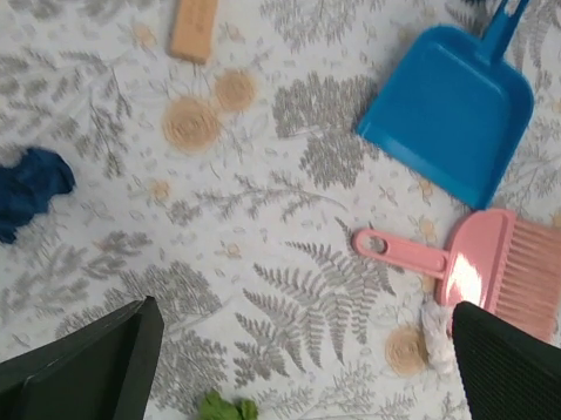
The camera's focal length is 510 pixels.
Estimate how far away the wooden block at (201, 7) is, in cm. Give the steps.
Real size: about 2.6 cm
Endpoints: (178, 4), (216, 10)
Size in the image = sqrt((216 - 178)^2 + (10 - 4)^2) = 38 px
Distance from the camera = focal length * real size / size in the image = 510 * 2.6 / 38 = 34.9 cm
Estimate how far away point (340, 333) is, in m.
0.387
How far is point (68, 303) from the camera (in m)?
0.333
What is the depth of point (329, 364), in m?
0.384
